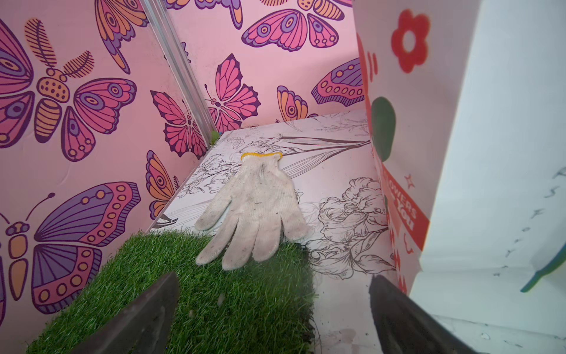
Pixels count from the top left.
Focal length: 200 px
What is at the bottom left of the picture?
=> It is a patch of artificial grass.
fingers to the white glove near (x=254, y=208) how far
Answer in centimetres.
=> 17.7 centimeters
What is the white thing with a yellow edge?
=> A glove
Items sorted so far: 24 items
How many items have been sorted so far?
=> 24 items
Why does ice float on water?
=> Ice floats because it is less dense than liquid water.
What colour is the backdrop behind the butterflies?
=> Pink
